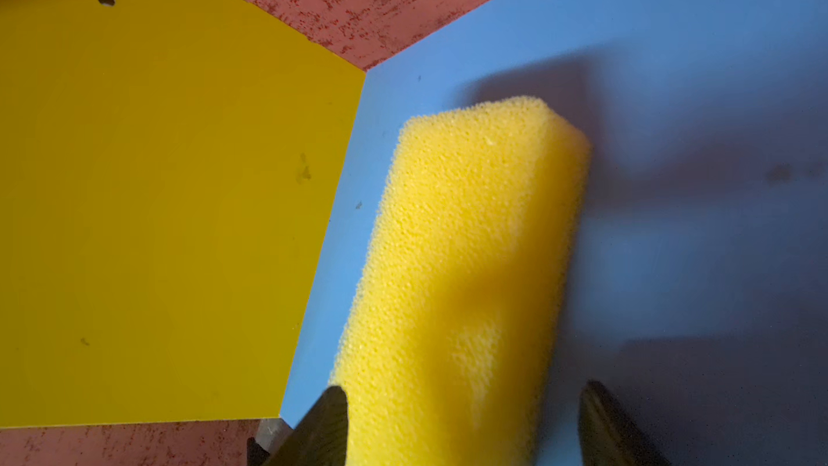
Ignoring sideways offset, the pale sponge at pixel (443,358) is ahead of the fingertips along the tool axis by 1 centimeter.
